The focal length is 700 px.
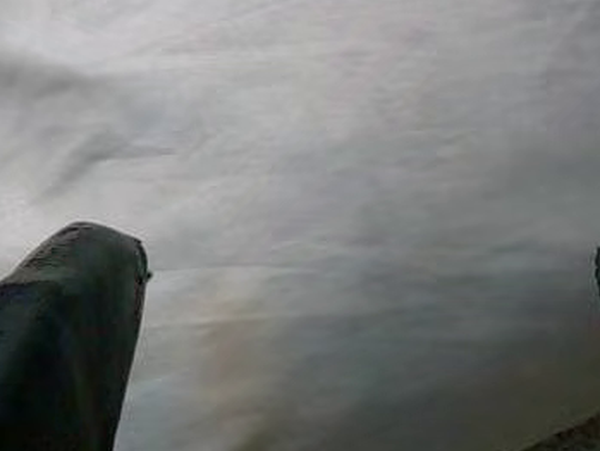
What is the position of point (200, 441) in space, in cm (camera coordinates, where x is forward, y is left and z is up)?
(13.4, 1.9, -4.1)

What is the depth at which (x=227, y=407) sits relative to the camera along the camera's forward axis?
0.134m

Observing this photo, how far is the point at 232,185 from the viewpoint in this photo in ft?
0.471

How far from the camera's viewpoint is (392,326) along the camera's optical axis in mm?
137

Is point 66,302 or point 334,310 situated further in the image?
point 334,310

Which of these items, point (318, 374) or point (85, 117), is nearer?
point (318, 374)

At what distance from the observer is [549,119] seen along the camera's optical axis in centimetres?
15.1

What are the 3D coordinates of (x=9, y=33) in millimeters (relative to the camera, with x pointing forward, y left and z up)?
(195, 80, 53)

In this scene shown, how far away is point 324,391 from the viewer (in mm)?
136

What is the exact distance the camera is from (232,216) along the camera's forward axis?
0.463 ft

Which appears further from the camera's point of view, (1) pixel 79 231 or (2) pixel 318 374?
(2) pixel 318 374

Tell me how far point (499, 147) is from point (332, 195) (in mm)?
38

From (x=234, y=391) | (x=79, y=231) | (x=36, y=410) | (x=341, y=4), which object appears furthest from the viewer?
(x=341, y=4)

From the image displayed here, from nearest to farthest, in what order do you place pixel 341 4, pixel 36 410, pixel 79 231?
pixel 36 410
pixel 79 231
pixel 341 4

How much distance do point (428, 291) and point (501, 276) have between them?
1.6cm

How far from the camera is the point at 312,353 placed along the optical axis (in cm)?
13.5

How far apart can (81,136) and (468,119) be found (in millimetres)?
87

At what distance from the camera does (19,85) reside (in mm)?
182

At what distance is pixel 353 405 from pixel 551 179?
0.205ft

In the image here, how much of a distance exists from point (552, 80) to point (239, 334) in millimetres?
89

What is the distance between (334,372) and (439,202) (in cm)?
4.0

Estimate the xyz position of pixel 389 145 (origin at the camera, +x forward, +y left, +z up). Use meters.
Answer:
(0.144, -0.019, 0.016)

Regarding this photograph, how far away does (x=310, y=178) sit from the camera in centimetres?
14.2
